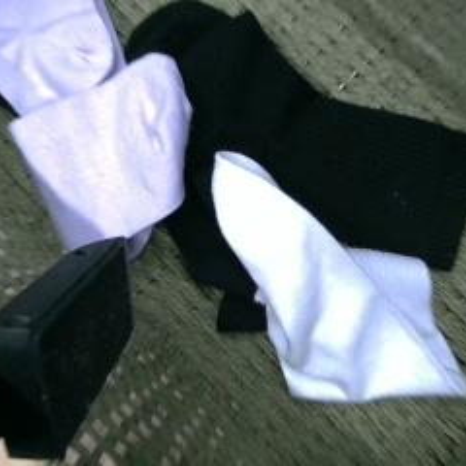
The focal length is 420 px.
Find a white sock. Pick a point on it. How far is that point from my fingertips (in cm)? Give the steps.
Where the fingertips would meet: at (300, 257), depth: about 11.2 cm
White sock: at (103, 140), depth: about 21.7 cm
Ahead = object depth - fingertip depth = 21.7 - 11.2 = 10.5 cm
Right of the fingertips: about -9.3 cm
Down from the fingertips: about -5.4 cm
Distance = sqrt(ahead^2 + right^2 + down^2) = sqrt(10.5^2 + (-9.3)^2 + (-5.4)^2) = 15.0 cm
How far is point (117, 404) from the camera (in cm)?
16.7
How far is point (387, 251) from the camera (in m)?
0.222
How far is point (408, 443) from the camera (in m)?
0.227
